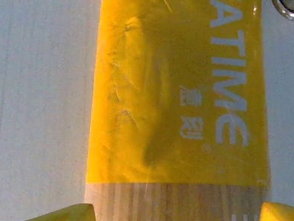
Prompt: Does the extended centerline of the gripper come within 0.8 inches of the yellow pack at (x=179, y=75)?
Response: no

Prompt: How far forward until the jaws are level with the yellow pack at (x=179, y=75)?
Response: Roughly 4.7 centimetres ahead of the tips.

